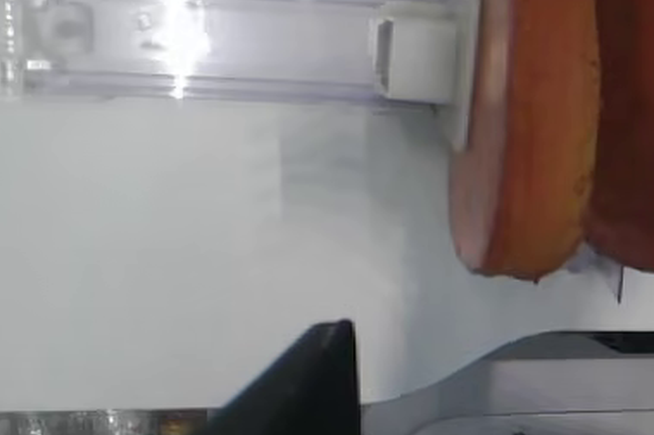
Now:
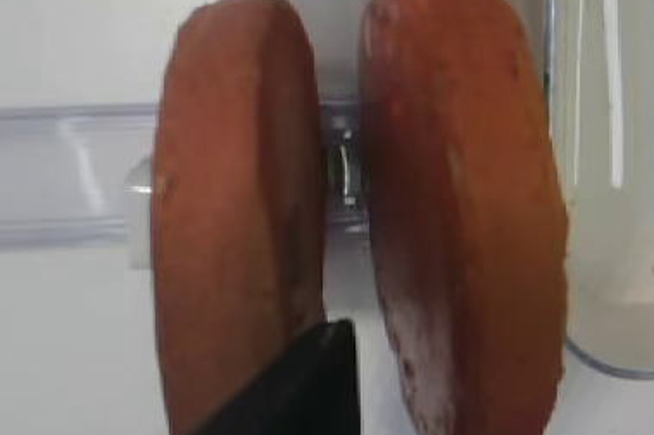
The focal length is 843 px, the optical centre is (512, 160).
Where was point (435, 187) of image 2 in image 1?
out of view
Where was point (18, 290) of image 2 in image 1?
[236, 139]
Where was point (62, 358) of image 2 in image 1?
[264, 205]
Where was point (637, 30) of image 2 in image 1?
out of view
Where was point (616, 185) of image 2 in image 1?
out of view
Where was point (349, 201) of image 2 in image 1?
hidden
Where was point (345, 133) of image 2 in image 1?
hidden
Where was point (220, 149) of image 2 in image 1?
out of view
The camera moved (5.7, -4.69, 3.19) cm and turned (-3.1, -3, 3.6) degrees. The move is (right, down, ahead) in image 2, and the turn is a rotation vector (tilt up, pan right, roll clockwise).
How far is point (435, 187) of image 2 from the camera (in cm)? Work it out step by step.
Match in image 1: out of view, so can't triangulate
Depth: about 13.0 cm
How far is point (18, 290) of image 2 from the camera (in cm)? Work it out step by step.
Match in image 1: (236, 139)
Lens distortion: small
Without the rotation = (236, 139) rotated by (3.1, 3, -3.6) degrees = (281, 110)
Parallax in x = 281 - 18 = 263 px
Pixels from centre = 281 - 512 = -231 px
Depth = (focal length * move right - pixels from centre * move ahead) / parallax = (843 * 5.7 - (-231) * 3.19) / 263 = (4805.1 - (-736.89)) / 263 = 5541.99 / 263 = 21.1 cm
